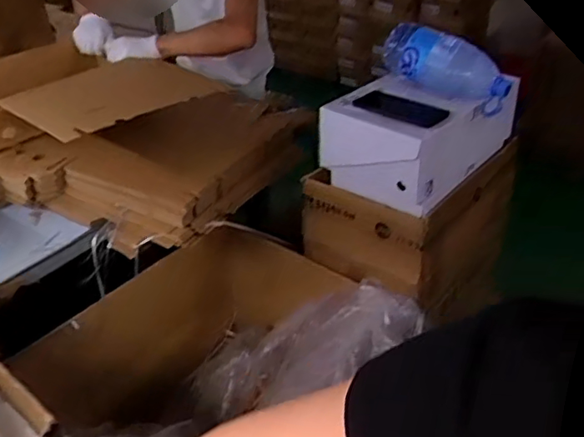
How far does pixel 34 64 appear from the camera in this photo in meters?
1.44

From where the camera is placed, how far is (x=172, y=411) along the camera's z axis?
4.058 feet

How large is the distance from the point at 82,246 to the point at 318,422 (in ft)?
2.70

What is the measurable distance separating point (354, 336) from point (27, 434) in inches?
20.96

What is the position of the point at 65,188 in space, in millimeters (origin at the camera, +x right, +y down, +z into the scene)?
(-456, -60, 1153)

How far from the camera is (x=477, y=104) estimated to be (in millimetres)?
1017

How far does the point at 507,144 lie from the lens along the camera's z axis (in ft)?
3.75

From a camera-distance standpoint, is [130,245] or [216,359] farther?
[216,359]

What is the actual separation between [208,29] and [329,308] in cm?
67.1

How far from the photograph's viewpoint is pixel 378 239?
3.456 ft

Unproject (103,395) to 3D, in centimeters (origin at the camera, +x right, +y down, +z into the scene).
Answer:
(-38.1, 35.9, 116.0)

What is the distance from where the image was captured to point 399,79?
42.65 inches

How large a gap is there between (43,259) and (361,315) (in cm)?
59.6

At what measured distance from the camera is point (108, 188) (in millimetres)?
1091

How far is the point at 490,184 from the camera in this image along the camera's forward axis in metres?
1.17

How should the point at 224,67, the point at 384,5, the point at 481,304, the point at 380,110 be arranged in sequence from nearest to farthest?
1. the point at 380,110
2. the point at 481,304
3. the point at 224,67
4. the point at 384,5

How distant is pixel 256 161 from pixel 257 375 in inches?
17.78

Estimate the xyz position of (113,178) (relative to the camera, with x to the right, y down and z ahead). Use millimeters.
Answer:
(-338, -75, 1085)

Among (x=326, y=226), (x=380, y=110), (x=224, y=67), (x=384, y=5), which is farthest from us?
(x=384, y=5)

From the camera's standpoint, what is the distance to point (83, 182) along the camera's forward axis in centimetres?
112.5

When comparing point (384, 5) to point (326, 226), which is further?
point (384, 5)

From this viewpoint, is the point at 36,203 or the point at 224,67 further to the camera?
the point at 224,67

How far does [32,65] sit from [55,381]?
31.60 inches
